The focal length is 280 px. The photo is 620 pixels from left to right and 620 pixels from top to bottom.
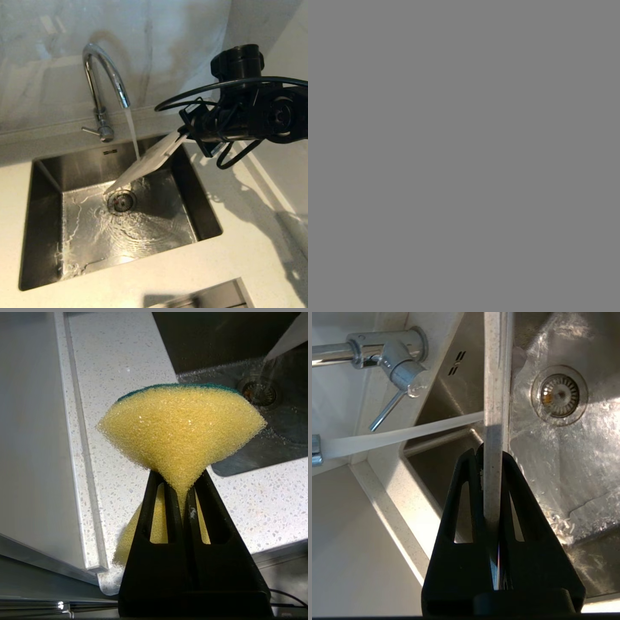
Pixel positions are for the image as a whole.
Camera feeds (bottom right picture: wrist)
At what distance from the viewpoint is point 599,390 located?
1.566ft

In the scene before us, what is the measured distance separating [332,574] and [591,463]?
0.611 meters

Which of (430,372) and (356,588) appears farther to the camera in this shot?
(356,588)

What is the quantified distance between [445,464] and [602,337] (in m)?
0.402

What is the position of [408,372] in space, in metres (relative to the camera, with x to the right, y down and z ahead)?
(-0.081, -0.131, 0.383)

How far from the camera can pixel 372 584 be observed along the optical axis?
63.9 centimetres

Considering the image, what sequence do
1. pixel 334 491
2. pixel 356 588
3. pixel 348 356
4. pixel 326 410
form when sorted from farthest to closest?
pixel 334 491
pixel 356 588
pixel 326 410
pixel 348 356

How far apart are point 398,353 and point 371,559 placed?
19.67 inches

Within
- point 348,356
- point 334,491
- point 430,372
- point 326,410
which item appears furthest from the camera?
point 334,491

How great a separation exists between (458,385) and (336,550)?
47.6 centimetres

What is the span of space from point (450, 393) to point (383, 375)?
5.24 inches

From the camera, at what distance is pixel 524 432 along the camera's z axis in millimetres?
632

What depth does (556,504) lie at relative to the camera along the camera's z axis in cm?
62.8

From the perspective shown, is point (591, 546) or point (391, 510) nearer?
point (591, 546)

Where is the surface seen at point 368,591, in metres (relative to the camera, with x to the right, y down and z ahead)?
(-0.228, 0.294, 0.627)

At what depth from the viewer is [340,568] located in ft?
2.056

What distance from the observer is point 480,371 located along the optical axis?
511 millimetres

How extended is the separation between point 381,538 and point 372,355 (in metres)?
0.477

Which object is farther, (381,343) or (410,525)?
(410,525)

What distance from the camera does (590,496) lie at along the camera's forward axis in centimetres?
56.6

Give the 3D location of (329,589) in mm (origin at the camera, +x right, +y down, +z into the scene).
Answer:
(-305, 275, 597)

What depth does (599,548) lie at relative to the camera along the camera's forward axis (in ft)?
1.808

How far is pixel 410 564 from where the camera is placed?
27.20 inches
